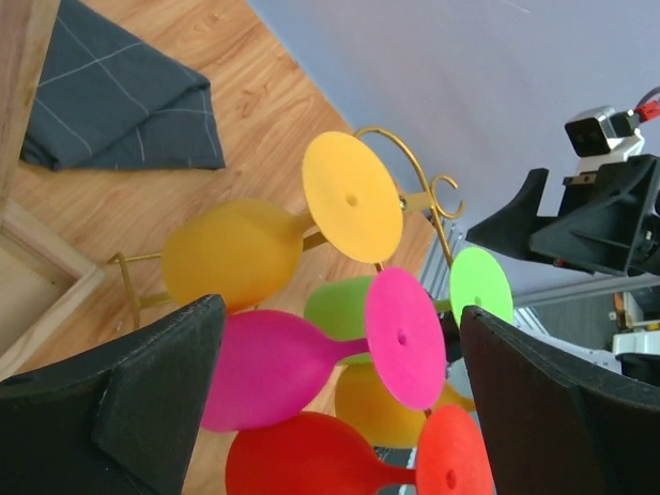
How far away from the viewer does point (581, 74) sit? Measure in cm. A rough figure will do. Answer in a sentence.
Along the camera's viewing axis, point (581, 74) is 61 cm out.
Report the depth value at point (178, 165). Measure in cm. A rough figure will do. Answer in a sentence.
The estimated depth of point (178, 165) from the camera is 52 cm.
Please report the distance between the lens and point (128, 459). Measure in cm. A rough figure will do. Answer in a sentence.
From the lens, point (128, 459) is about 8 cm away.
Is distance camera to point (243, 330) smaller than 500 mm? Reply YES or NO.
YES
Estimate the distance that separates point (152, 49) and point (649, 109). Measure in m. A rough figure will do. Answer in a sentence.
Between point (152, 49) and point (649, 109), the distance is 0.55 m.
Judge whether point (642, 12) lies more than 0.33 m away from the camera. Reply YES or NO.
YES
